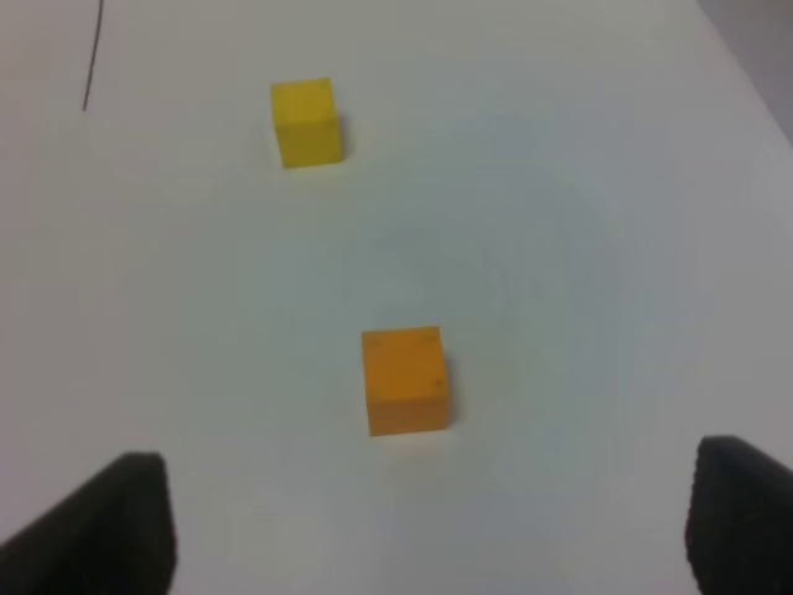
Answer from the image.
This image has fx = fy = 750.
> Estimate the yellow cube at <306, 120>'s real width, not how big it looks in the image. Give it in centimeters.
3.9 cm
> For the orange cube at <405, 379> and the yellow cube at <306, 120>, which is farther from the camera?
The yellow cube
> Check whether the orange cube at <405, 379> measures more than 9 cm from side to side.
No
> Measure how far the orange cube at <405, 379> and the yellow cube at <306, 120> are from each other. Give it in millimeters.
194 mm
